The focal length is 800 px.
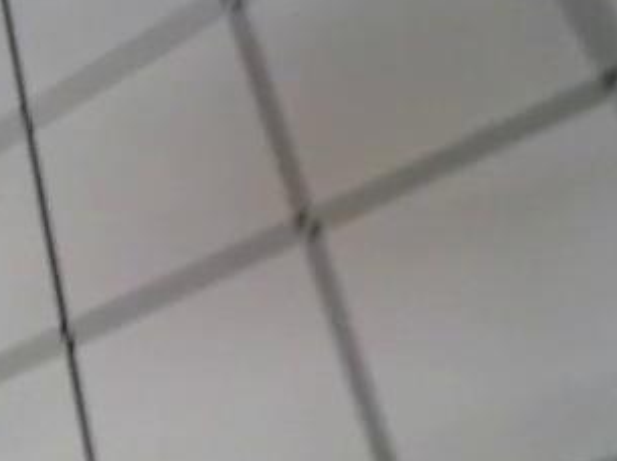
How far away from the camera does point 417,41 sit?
10.68 inches

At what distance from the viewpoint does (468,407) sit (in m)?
0.227

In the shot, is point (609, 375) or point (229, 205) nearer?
point (609, 375)

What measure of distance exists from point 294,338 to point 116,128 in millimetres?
116

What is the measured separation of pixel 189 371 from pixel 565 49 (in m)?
0.152

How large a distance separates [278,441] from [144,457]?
0.161ft

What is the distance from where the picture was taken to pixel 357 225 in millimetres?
258

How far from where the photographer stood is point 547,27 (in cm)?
25.6

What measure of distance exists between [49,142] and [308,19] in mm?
115

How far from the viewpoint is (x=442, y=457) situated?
0.225 meters

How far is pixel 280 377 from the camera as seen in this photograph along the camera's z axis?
9.86 inches

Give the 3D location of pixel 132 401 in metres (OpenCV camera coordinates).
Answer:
(-0.061, 0.059, 0.267)

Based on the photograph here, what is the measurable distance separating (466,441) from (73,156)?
185 mm

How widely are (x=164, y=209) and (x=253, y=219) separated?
3.7 cm

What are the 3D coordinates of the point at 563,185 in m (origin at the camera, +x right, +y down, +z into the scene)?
(0.071, -0.012, 0.239)

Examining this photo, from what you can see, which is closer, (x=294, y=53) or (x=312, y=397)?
(x=312, y=397)

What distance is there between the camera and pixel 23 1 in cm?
35.1

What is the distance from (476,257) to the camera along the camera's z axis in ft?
0.790

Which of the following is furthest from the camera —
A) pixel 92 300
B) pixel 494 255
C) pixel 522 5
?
pixel 92 300

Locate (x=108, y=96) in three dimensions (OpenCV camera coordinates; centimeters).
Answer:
(-7.9, -5.3, 31.5)

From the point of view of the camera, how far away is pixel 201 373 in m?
0.261

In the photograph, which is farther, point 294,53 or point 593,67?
point 294,53

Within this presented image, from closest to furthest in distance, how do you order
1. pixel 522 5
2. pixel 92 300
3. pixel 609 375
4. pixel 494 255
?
pixel 609 375 → pixel 494 255 → pixel 522 5 → pixel 92 300
